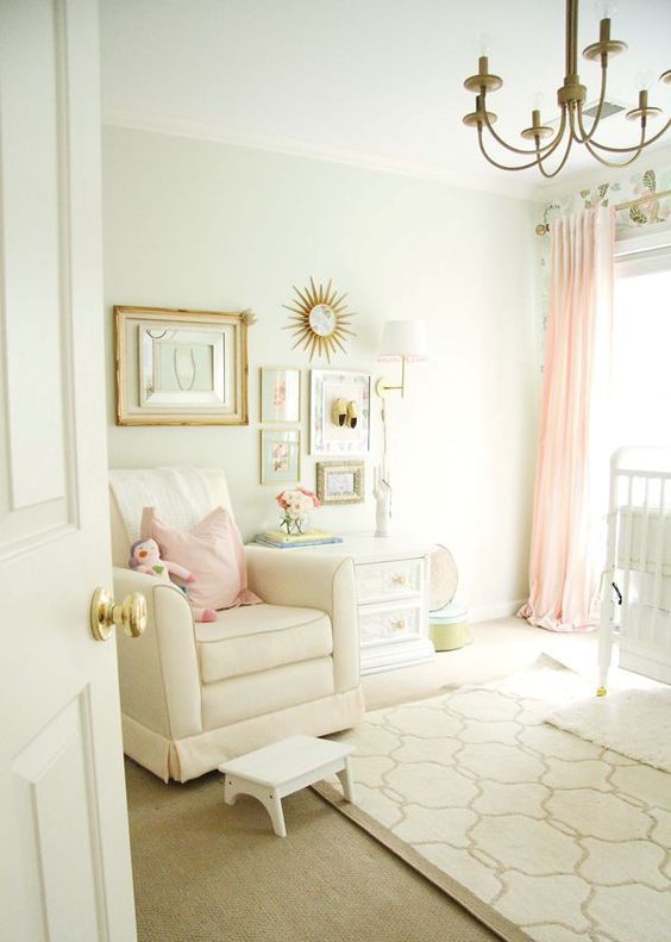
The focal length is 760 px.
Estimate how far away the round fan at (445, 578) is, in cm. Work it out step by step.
Endpoints: (439, 544), (439, 611)
Real size ≈ 35.7 cm
Apparent size = 611 − 544 = 67 px
Distance = focal length × real size / apparent size = 760 × 35.7 / 67 = 405.0 cm
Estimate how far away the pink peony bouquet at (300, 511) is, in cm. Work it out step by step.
Endpoints: (297, 486), (297, 534)
Real size ≈ 22.9 cm
Apparent size = 534 − 486 = 48 px
Distance = focal length × real size / apparent size = 760 × 22.9 / 48 = 362.6 cm
